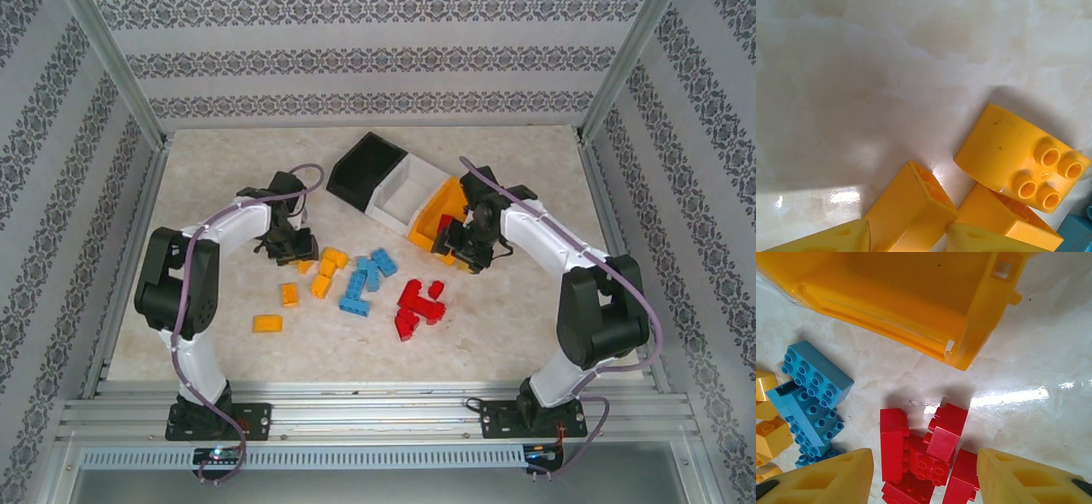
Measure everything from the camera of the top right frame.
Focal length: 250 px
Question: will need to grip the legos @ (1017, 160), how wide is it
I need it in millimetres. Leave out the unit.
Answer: 30

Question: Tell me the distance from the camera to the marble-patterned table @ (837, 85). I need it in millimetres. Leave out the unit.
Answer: 93

